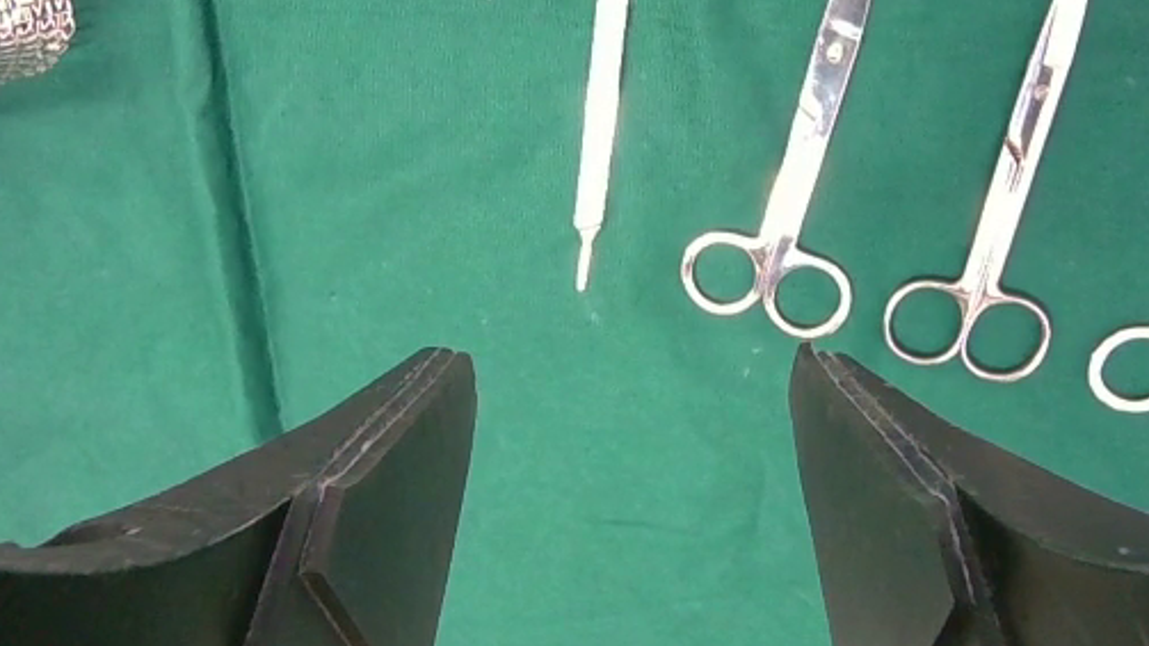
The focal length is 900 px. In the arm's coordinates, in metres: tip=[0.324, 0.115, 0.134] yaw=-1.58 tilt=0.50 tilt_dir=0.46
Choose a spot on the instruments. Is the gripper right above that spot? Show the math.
Instruments: pixel (805, 158)
Going straight down, the gripper lands at: (725, 134)
Offset right in the picture ≈ 0.023 m
Offset up in the picture ≈ -0.006 m
Picture right, in the arm's axes = (cos(yaw), sin(yaw)) = (cos(-1.58), sin(-1.58)) = (-0.009, -1.000)
Picture up, in the arm's axes = (-sin(yaw), cos(yaw)) = (1.000, -0.009)
Move = offset right × picture right + offset up × picture up = 0.023 × (-0.009, -1.000) + (-0.006) × (1.000, -0.009) = (-0.006, -0.023) m
Target = tip + move = (0.324, 0.115) + (-0.006, -0.023) = (0.318, 0.092) m
Distance to move = √((-0.006)² + (-0.023)²) = 0.024 m
Lined up (within 0.02 m)? 0.024 ≥ 0.02, so no
